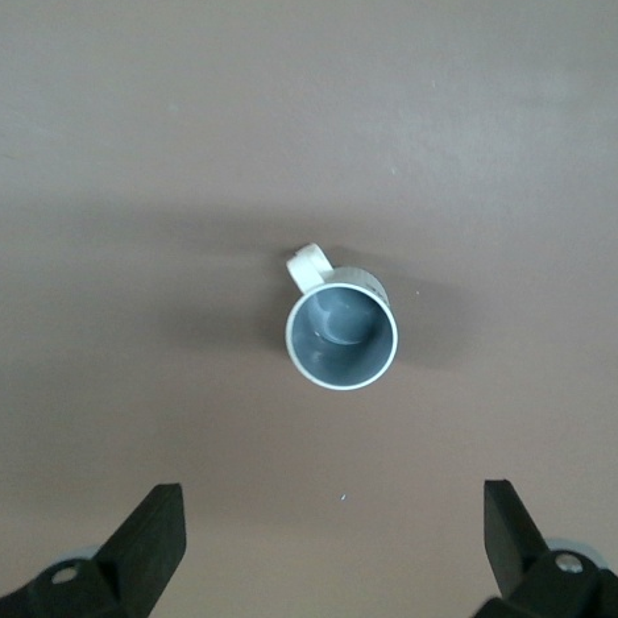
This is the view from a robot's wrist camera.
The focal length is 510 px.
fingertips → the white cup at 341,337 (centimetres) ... 31.2
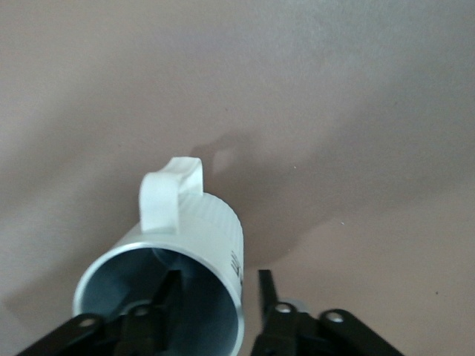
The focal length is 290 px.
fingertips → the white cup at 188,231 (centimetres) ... 4.1
